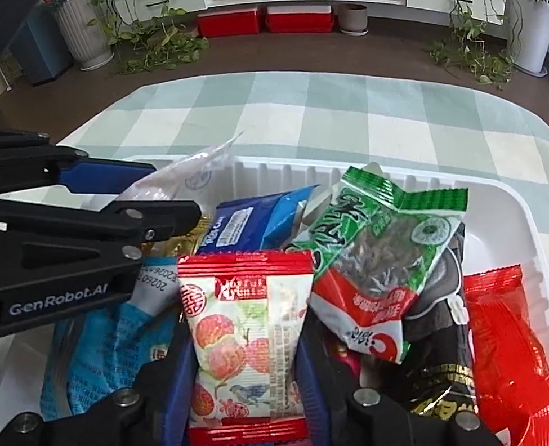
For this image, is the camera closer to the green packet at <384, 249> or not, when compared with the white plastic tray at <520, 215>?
yes
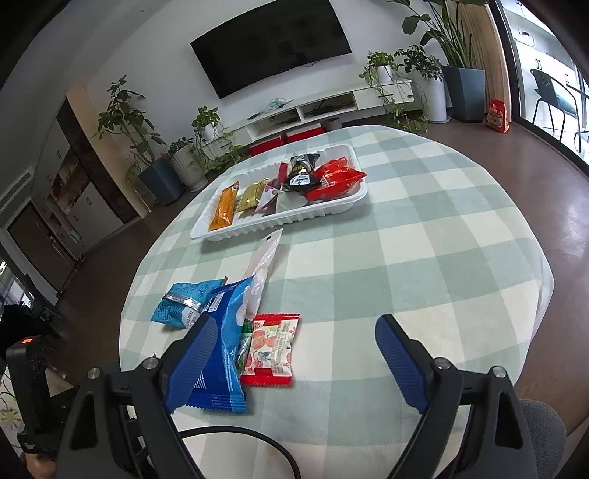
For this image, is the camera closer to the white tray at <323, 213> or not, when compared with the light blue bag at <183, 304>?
no
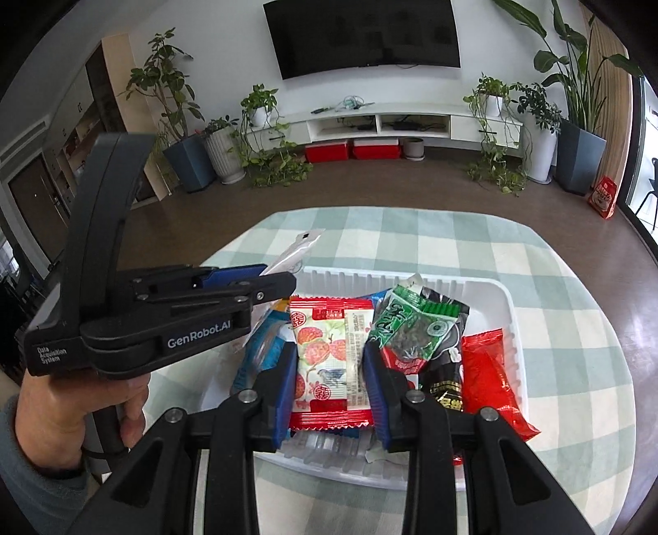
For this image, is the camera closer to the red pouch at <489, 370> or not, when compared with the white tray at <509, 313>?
yes
